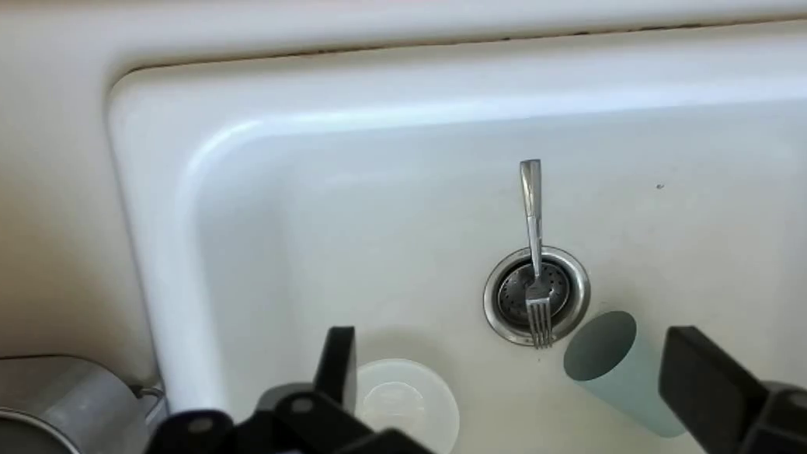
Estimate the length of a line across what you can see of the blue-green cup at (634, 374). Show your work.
Actual size ≈ 7.4 cm
Endpoints: (613, 407), (654, 346)
Apparent size = √((654 − 613)² + (407 − 346)²) = 73 px
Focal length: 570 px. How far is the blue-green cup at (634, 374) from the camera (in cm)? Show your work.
Distance = focal length × actual size / apparent size = 570 × 7.4 / 73 = 57.8 cm
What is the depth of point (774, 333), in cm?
58.9
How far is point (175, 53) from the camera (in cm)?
36.1
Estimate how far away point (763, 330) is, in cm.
58.8
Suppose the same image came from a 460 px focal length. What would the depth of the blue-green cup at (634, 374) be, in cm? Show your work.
Distance = focal length × actual size / apparent size = 460 × 7.4 / 73 = 46.6 cm
